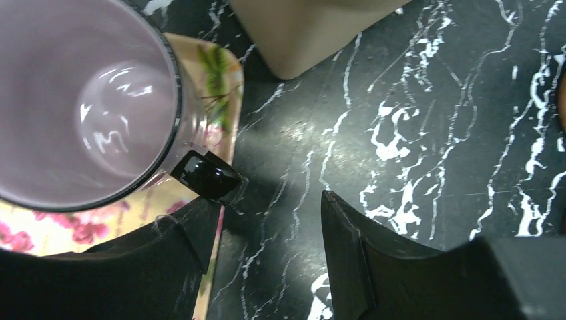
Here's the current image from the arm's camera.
1. Please say if the floral tray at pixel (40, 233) is on the left or right of the tool.
The floral tray? left.
2. Can you tell how far the floral tray is from the camera (centimetres)?
Approximately 18.8 centimeters.
3. Figure out the distance from the fingertips to the mauve-pink cup. Answer in centimetres.
The mauve-pink cup is 10.8 centimeters away.
